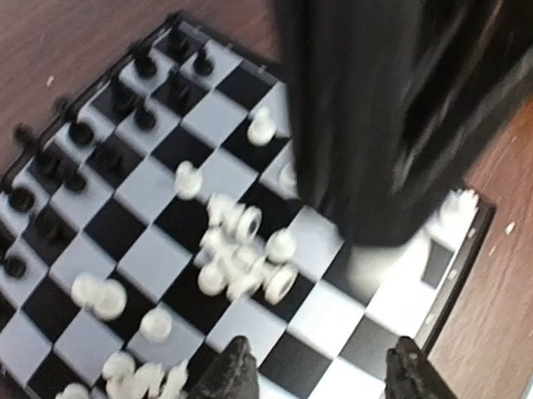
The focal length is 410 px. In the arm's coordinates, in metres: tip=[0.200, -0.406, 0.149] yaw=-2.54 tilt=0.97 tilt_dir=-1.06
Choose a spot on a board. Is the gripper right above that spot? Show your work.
Board: at (122, 229)
Going straight down, the gripper lands at: (289, 360)
Offset right in the image ≈ -0.100 m
Offset up in the image ≈ 0.064 m
Image right, in the arm's axes = (cos(yaw), sin(yaw)) = (cos(-2.54), sin(-2.54)) = (-0.824, -0.566)
Image up, in the arm's axes = (-sin(yaw), cos(yaw)) = (0.566, -0.824)
Move = offset right · image right + offset up · image up = -0.100 · (-0.824, -0.566) + 0.064 · (0.566, -0.824) = (0.119, 0.004) m
New position = tip + move = (0.200, -0.406) + (0.119, 0.004) = (0.319, -0.402) m
Distance to move = √(0.119² + 0.004²) = 0.119 m
Lined up (within 0.02 m)? 0.119 ≥ 0.02, so no
